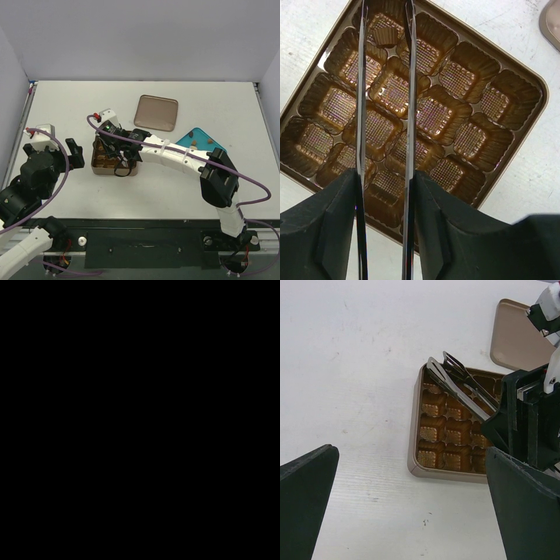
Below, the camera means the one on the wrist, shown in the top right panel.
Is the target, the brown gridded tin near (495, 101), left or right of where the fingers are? right
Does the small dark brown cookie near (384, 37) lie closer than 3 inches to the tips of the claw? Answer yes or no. No.
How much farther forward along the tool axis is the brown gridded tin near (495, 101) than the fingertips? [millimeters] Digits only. 112
